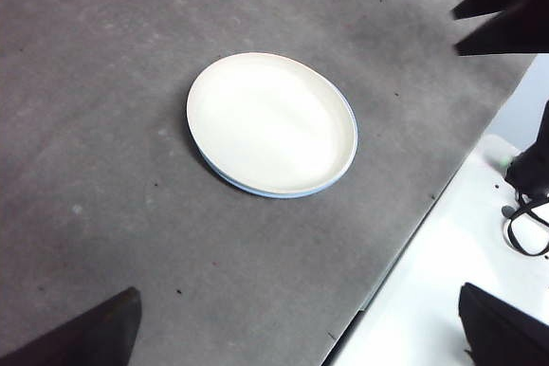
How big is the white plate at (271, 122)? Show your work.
Real span ≈ 21.1 cm
Opposite edges: (191, 86), (349, 166)
Span in pixels = √((349 - 191)² + (166 - 86)²) = 177 px
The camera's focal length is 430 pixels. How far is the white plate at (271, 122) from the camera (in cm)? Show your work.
Distance from the camera = focal length · real span / span in pixels = 430 · 21.1 / 177 = 51.3 cm
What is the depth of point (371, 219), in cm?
51.5
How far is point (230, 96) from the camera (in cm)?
54.0
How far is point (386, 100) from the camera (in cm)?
60.9
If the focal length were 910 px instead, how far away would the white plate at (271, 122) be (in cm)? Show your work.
Distance from the camera = focal length · real span / span in pixels = 910 · 21.1 / 177 = 108.5 cm
